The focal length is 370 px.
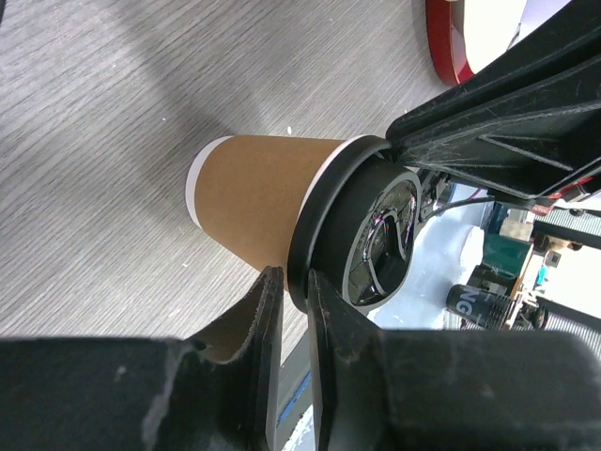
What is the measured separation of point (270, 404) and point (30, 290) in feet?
0.448

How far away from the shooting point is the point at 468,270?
0.904 meters

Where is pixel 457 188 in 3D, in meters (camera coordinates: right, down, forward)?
(0.264, -0.066, 0.620)

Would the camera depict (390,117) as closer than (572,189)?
No

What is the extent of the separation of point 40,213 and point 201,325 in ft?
0.413

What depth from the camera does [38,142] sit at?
0.143 meters

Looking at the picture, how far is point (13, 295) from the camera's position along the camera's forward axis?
0.502 ft

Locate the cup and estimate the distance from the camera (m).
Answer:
(258, 197), 0.149 m

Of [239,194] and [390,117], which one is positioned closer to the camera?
[239,194]

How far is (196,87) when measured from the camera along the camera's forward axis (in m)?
0.190

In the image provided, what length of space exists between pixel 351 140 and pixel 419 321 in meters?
0.628

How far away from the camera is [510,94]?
14.3 centimetres

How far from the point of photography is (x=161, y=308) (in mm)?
216

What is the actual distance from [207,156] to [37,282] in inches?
3.82

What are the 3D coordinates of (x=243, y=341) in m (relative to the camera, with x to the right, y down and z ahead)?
(-0.012, 0.023, 0.074)

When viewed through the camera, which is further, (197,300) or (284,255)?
(197,300)

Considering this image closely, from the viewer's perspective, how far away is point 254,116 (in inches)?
8.92

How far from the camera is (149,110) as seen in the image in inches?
6.86
